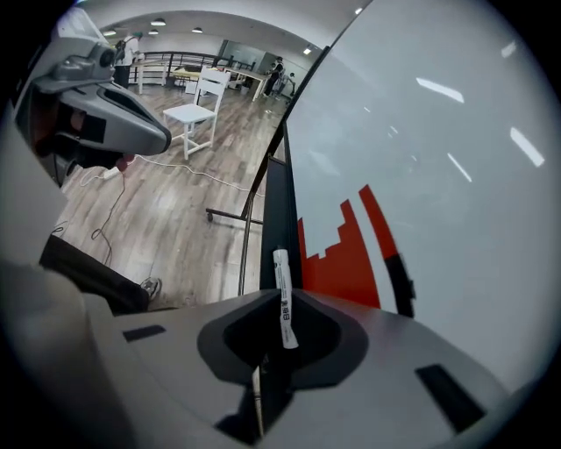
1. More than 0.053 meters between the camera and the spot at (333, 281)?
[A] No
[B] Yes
B
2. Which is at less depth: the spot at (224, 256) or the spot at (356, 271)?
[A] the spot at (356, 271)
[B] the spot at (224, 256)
A
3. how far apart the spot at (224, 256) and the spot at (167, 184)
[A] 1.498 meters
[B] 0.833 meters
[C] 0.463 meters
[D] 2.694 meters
B
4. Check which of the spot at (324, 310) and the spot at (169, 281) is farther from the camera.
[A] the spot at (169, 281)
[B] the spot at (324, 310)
A
